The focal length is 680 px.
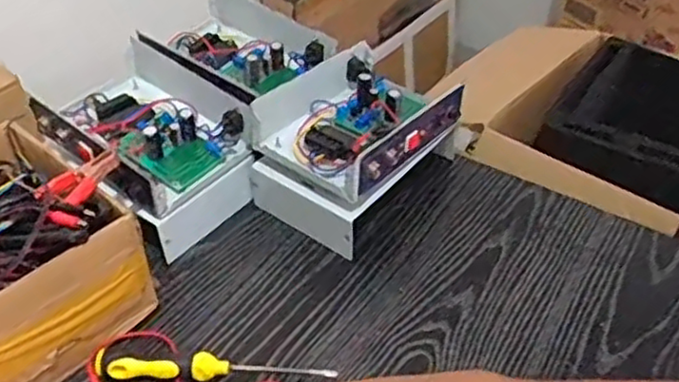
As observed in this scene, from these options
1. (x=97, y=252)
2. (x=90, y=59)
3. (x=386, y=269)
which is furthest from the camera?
(x=90, y=59)

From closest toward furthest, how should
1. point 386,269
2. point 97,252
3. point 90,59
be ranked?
point 97,252, point 386,269, point 90,59

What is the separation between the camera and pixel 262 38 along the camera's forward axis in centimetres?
89.9

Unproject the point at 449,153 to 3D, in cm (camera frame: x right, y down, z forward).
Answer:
(13.8, -4.7, 85.4)

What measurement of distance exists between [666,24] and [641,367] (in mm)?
1343

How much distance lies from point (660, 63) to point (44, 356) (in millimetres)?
914

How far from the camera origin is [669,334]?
67.0 centimetres

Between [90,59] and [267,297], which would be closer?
[267,297]

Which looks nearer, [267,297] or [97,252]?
[97,252]

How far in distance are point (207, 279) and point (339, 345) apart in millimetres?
163

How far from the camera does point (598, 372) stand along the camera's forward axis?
64.5 cm

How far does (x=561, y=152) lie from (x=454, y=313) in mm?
372

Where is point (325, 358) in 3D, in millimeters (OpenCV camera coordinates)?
(-13, 159, 645)

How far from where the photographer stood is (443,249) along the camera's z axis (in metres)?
0.744

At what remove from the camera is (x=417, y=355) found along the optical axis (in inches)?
25.35

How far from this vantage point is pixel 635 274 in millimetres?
742

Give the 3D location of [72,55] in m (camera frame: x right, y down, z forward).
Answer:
(-0.486, -0.247, 1.241)

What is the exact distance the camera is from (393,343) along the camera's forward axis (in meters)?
0.657

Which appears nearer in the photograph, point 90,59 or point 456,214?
point 456,214

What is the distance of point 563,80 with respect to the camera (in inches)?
45.48

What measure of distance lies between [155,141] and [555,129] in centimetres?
52.5

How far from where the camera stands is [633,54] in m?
1.033

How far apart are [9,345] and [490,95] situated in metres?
0.935
